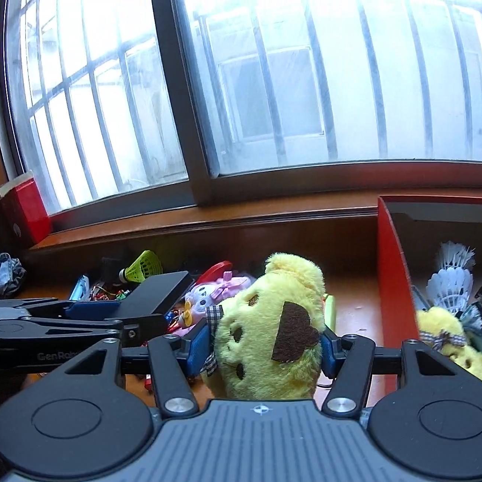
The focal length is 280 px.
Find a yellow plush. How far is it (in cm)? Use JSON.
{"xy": [271, 334], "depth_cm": 10.8}
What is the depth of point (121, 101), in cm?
58.4
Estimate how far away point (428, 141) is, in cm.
51.1
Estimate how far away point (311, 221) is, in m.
0.401
